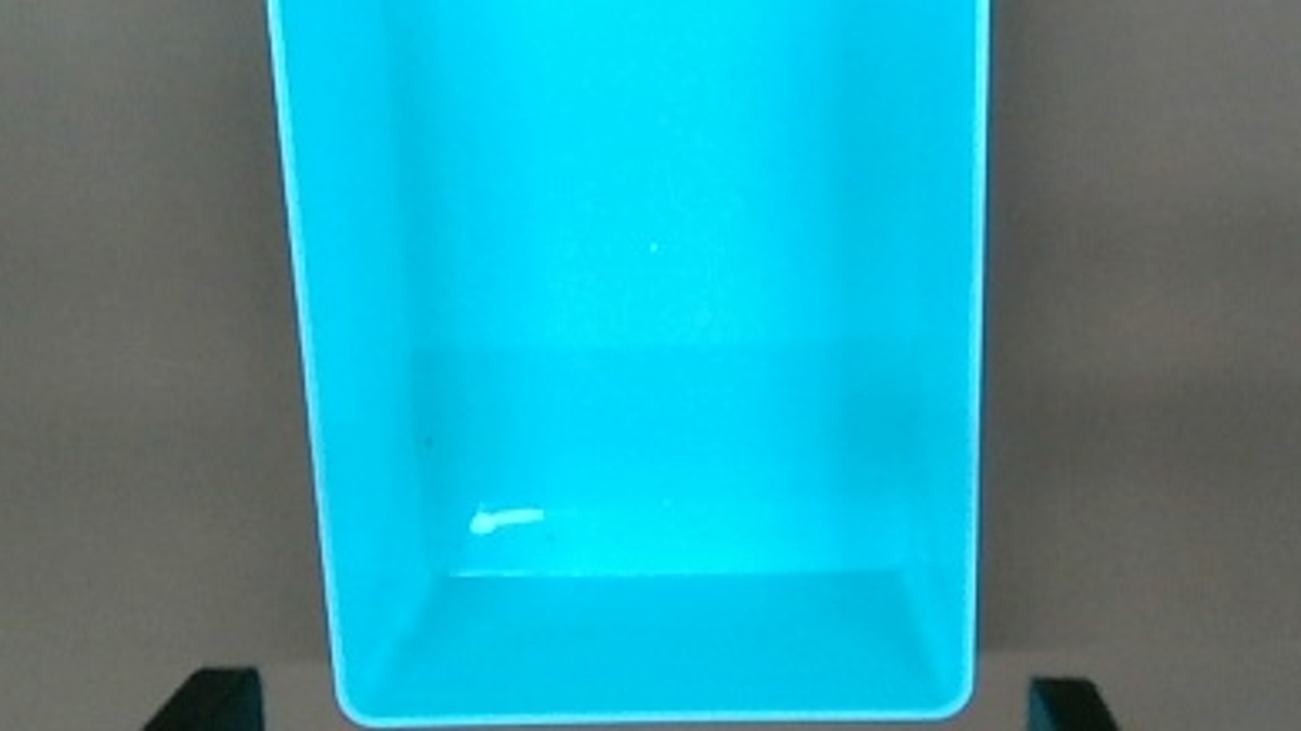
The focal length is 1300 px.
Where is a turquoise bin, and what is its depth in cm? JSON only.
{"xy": [635, 112], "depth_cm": 52.8}
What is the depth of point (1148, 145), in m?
0.532
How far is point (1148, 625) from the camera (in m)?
0.575
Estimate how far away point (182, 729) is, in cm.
13.2
